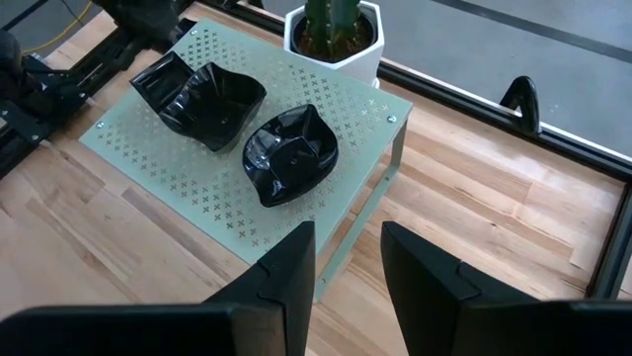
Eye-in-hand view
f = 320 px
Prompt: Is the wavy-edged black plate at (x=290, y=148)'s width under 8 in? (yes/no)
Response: Yes.

